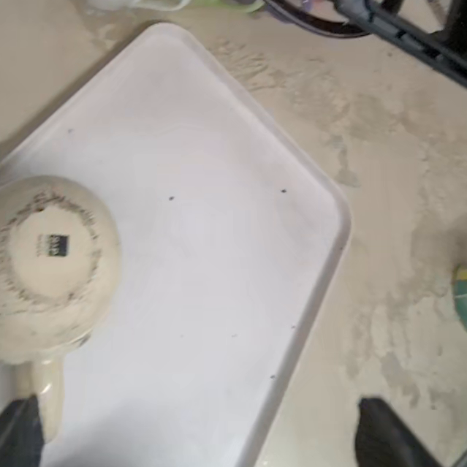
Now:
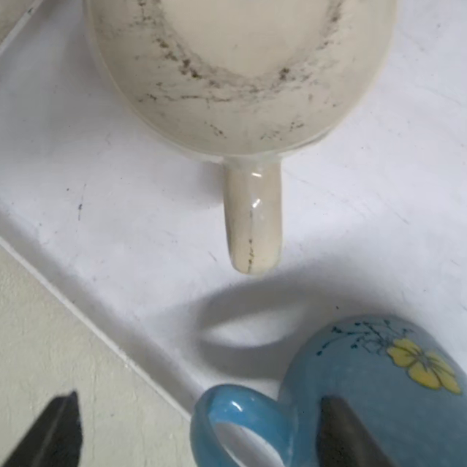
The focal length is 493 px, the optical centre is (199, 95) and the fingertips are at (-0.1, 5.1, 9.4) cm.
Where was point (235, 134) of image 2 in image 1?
[42, 333]
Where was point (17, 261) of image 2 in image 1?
out of view
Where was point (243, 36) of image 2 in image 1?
[51, 277]
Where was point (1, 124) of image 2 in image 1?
out of view
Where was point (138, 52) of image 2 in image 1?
out of view
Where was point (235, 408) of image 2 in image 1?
out of view
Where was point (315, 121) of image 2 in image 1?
[84, 324]
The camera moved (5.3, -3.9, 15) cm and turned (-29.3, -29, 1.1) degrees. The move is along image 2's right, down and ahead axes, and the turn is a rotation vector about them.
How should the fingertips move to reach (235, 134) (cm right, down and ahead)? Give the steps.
Match in image 1: (42, 333)
Lens distortion: small, but non-square pixels can throw off triangulation
Depth by eye: about 13.6 cm
Right of the camera = (x - centre x) * depth / focal length = (235 - 199) * 13.6 / 493 = 1.0 cm
Down from the camera = (y - centre y) * depth / focal length = (134 - 95) * 13.6 / 493 = 1.1 cm
Offset = (right, down, depth) - fingertips = (1.0, 1.1, 13.6) - (-0.1, 5.1, 9.4) = (1.1, -4.0, 4.2) cm
Between the fingers? no
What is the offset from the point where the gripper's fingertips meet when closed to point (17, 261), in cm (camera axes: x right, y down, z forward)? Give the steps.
Match in image 1: out of view, so can't triangulate
Depth by eye: about 20.8 cm
Right of the camera: about -7.7 cm
Down from the camera: about 6.5 cm
Offset = (right, down, depth) - fingertips = (-7.7, 6.5, 20.8) - (-0.1, 5.1, 9.4) = (-7.6, 1.4, 11.4) cm
Between the fingers? no
